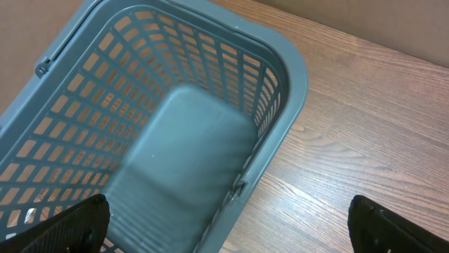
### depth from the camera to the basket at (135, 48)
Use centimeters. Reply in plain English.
36.9 centimeters, roughly.

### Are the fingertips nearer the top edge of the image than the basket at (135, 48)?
No.

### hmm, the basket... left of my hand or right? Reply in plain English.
Left, as far as I can tell.

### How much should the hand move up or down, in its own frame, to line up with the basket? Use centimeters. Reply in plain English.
Just 2.4 centimeters up.

